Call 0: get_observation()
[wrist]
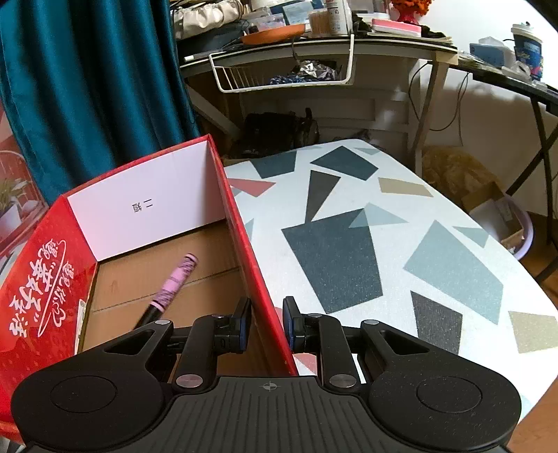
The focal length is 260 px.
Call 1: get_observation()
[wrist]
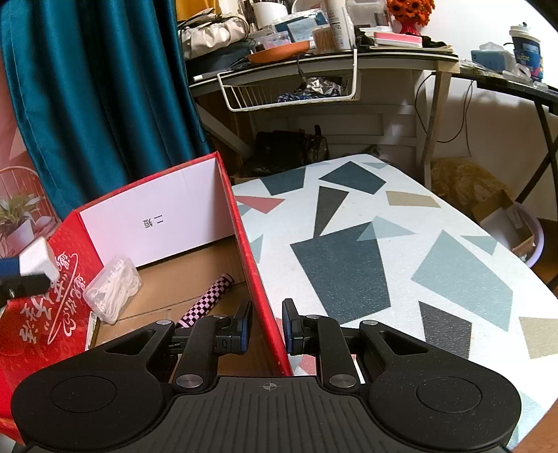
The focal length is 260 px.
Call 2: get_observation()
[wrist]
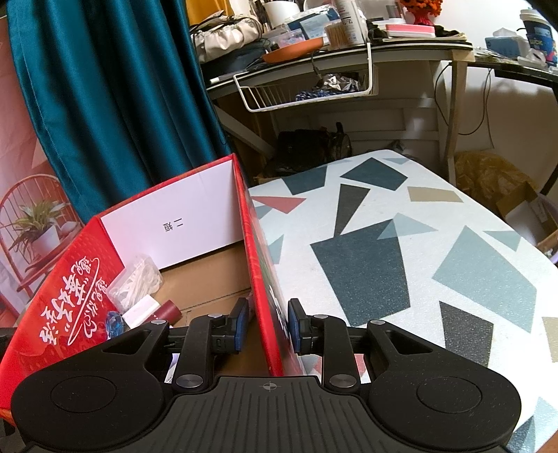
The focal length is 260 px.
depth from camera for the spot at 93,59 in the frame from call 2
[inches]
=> around 14.1 inches
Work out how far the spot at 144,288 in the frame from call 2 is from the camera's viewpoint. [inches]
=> around 12.1 inches
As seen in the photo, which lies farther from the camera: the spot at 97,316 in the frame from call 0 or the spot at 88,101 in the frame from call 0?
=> the spot at 88,101 in the frame from call 0
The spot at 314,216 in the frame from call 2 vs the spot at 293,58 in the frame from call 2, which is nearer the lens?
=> the spot at 314,216 in the frame from call 2
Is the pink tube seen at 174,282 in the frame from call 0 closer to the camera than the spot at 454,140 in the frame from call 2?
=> yes
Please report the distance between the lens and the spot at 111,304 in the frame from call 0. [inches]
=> around 9.5 inches
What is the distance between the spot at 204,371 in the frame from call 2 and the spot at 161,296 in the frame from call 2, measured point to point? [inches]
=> around 11.5 inches
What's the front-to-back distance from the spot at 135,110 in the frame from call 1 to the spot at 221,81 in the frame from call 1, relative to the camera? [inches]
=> around 4.0 inches
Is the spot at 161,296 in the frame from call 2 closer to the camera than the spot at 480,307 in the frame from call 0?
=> no
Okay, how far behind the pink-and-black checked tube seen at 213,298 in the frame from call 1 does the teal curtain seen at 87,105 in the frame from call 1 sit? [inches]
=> around 5.0 inches
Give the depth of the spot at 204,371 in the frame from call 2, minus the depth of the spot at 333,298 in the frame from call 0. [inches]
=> -7.2 inches
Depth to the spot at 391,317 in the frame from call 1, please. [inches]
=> around 8.5 inches
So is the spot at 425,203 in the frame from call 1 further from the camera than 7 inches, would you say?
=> yes
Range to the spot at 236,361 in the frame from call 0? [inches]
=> around 7.1 inches
